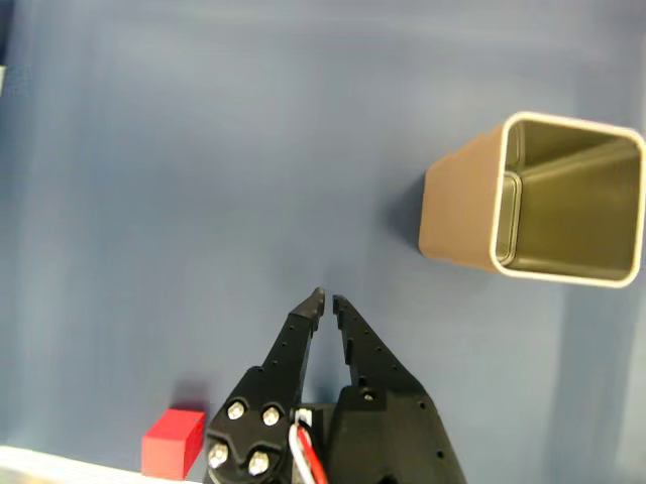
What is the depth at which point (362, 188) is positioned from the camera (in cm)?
19.5

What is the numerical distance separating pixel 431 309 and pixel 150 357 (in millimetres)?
225

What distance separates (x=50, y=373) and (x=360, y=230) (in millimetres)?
270

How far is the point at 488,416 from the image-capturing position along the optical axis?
196mm

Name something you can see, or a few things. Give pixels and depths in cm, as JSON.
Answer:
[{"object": "tin", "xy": [535, 203], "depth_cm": 18.4}, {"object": "red cube", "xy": [173, 441], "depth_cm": 16.7}]

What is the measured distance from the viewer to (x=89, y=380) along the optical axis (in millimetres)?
194

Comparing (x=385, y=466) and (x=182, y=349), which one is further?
(x=182, y=349)

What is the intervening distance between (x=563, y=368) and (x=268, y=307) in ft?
0.794

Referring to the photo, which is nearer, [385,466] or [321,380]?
[385,466]

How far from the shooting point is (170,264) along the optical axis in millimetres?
194

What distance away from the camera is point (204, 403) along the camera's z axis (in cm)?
19.5

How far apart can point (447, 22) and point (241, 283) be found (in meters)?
0.261

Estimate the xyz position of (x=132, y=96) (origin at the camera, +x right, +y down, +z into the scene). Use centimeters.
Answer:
(-15.1, -12.0, 20.3)

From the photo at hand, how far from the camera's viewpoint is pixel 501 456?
0.195m

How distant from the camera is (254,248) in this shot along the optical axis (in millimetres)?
193

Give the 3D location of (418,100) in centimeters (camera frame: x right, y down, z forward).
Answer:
(8.1, -11.2, 19.6)

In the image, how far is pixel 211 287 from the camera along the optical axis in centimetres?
19.4
